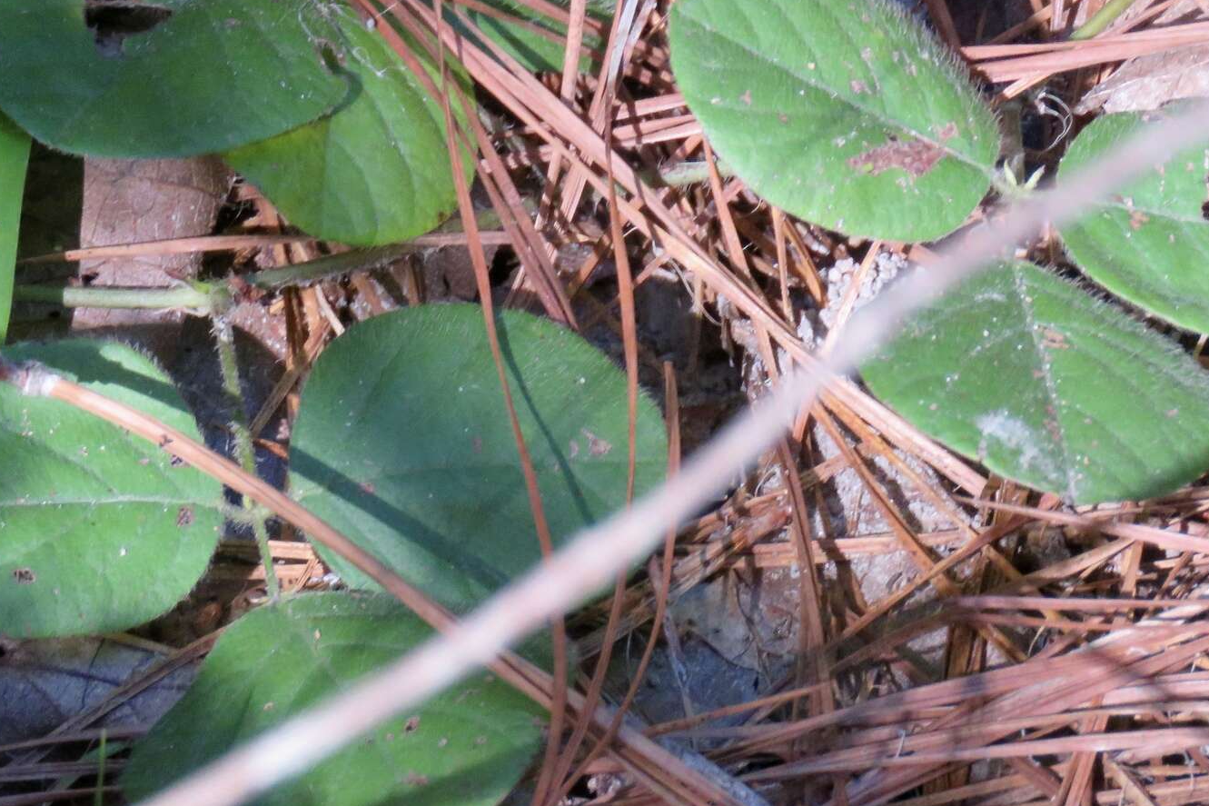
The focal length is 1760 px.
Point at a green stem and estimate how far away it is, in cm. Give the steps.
Position in the image: (117, 297)
Edge pixels: (12, 293), (213, 299)
Size in the image = sqrt((213 - 12)^2 + (299 - 293)^2) = 201 px
Actual size ≈ 2.6 cm
Depth = focal length * actual size / size in the image = 1760 * 2.6 / 201 = 22.8 cm
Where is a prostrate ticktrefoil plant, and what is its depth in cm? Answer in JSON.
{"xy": [1029, 325], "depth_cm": 20.7}
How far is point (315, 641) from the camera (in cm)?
20.4
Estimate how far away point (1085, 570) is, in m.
0.219
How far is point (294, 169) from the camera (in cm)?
21.9
